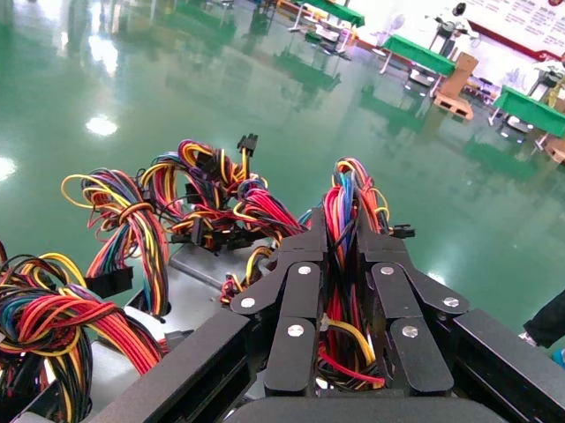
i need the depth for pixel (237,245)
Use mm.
357 mm
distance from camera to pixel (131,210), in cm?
33.4 cm
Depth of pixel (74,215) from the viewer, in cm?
157.9 cm
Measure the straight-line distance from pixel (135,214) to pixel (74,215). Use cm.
142.5 cm
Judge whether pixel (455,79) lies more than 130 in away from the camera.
Yes
